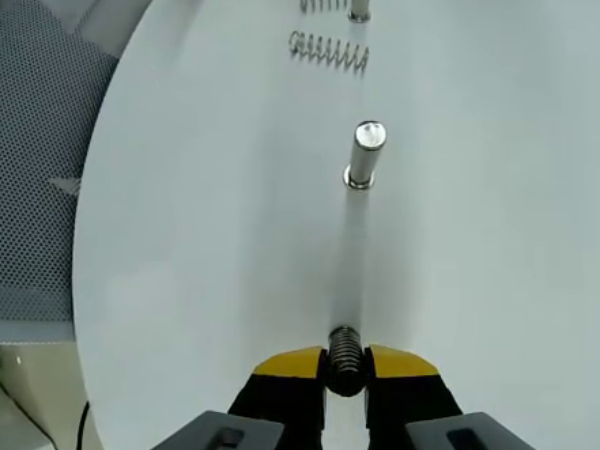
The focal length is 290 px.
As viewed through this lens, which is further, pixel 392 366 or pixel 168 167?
pixel 168 167

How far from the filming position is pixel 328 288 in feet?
0.487

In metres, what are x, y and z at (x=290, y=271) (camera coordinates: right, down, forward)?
(-0.005, 0.024, 0.152)

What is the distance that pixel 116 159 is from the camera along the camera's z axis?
176 mm

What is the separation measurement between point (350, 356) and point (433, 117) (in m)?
0.142

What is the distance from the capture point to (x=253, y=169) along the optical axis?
0.161 meters

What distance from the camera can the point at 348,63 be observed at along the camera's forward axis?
0.163 meters

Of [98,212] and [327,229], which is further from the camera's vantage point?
[98,212]

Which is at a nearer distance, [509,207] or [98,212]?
[509,207]

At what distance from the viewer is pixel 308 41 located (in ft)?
0.557

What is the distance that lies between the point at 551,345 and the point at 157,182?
283mm

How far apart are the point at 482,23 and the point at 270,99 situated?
18.8 centimetres

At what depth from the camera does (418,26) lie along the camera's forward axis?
0.163 meters

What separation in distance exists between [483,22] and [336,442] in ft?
1.078

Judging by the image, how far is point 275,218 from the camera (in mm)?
156

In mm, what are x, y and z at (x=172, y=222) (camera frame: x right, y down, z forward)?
(-78, -2, 164)

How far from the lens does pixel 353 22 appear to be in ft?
0.553

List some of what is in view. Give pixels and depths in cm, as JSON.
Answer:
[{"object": "held spring", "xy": [346, 348], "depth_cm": 11.9}]
